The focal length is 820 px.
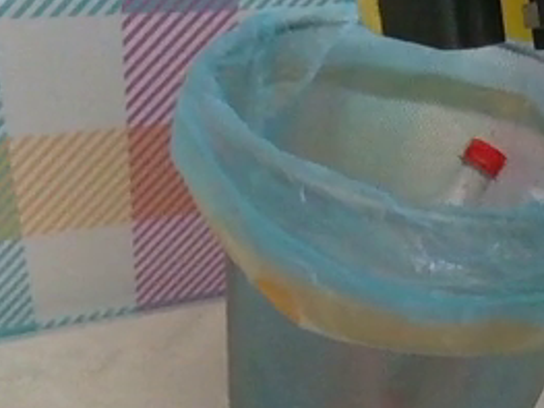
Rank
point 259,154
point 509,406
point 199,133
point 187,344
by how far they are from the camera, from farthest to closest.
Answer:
1. point 187,344
2. point 509,406
3. point 199,133
4. point 259,154

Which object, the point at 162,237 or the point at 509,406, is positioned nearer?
the point at 509,406

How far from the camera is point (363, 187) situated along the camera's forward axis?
0.370m

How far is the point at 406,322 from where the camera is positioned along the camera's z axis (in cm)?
38.0

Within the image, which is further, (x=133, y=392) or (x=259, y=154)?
(x=133, y=392)

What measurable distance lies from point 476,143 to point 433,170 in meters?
0.041

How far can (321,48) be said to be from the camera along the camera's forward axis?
1.852 ft

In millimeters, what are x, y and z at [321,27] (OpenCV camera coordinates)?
(34, -115, 560)

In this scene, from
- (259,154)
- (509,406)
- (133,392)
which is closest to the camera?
(259,154)

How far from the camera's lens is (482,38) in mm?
327

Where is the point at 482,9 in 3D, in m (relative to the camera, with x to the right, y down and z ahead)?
(0.083, -0.076, 0.325)

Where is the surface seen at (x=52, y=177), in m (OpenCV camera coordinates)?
(-0.169, -0.019, 0.661)

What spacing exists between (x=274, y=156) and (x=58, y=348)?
0.369 meters

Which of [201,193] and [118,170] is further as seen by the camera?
[118,170]

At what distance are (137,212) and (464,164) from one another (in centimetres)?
27.9

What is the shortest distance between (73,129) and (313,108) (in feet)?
0.631

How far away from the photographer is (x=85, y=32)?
0.614 m

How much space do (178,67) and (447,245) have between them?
34.9 cm

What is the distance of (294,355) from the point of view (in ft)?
1.493

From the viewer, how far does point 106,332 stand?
0.702 metres

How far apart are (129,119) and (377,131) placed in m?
0.195

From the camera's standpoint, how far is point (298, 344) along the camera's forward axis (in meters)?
0.449

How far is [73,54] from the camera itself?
2.030ft
